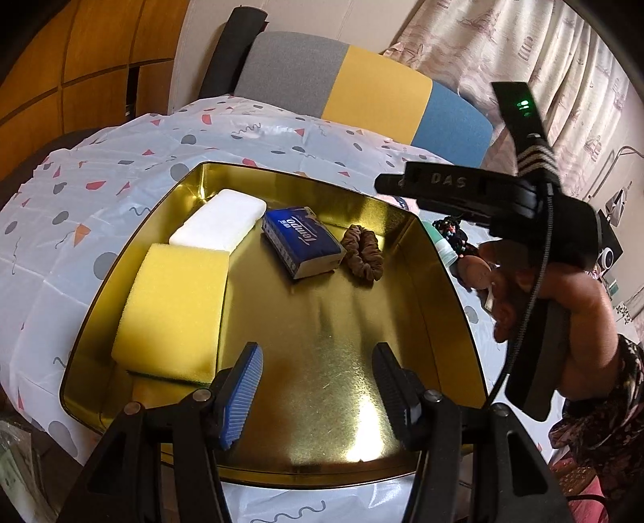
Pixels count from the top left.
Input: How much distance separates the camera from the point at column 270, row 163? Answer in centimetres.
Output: About 37 centimetres
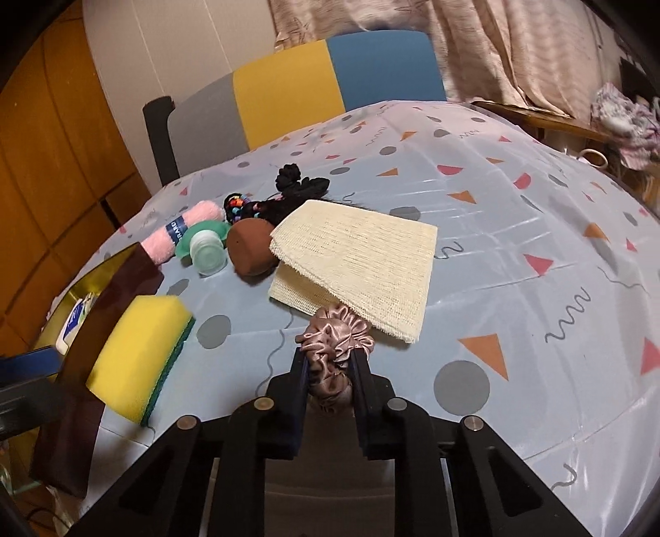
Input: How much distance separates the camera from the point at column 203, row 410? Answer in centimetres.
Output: About 13 centimetres
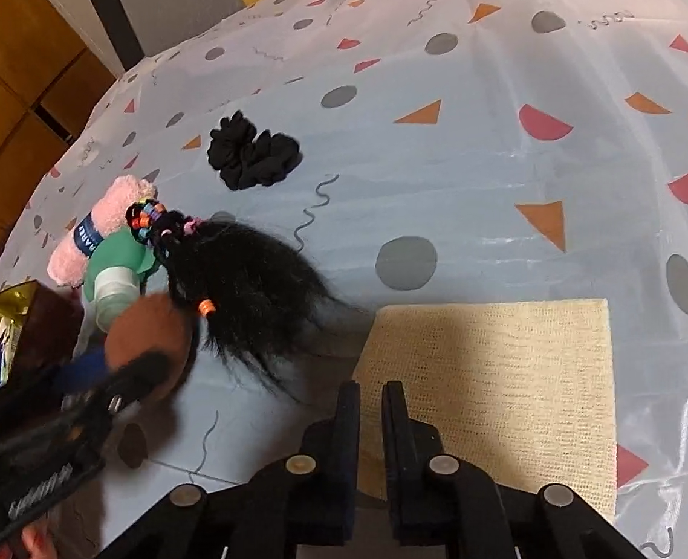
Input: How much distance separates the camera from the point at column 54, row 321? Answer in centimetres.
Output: About 24 centimetres
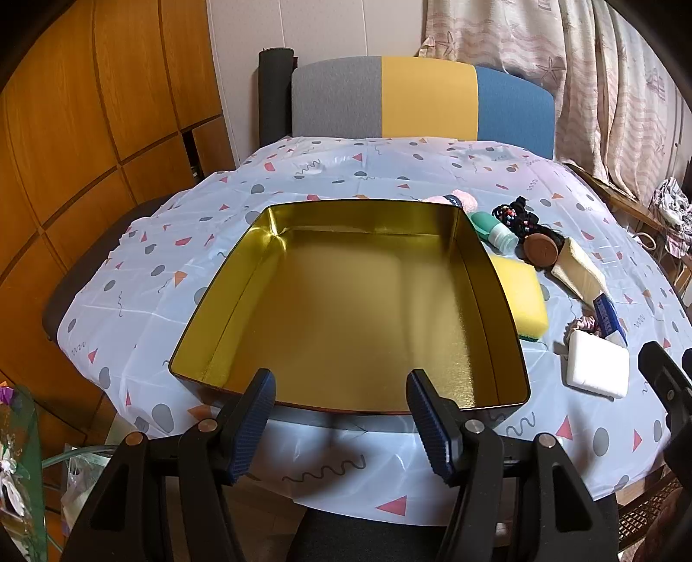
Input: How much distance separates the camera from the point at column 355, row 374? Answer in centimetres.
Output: About 22 centimetres
